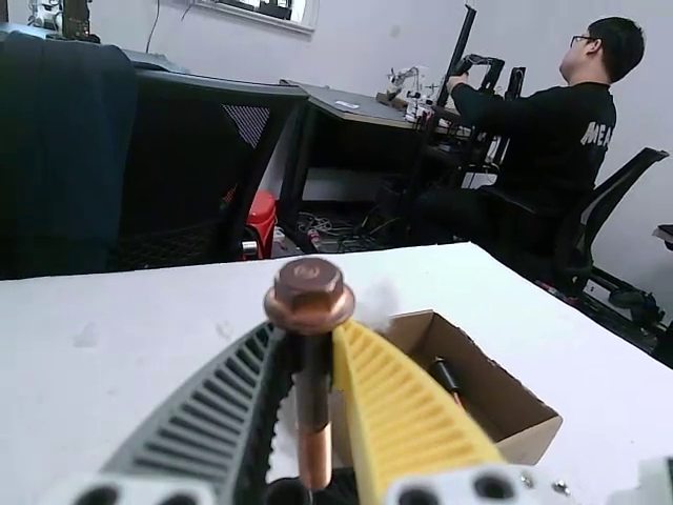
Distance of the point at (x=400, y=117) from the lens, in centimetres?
Estimated at 222.0 centimetres.

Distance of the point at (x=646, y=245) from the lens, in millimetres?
I'd say 2253 millimetres.

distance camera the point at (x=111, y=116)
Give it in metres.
Around 0.454 metres.

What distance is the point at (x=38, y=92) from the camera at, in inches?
About 16.3 inches.

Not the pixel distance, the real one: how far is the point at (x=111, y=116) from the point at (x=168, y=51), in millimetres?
I get 1663 millimetres.

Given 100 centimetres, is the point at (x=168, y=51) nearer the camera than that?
no

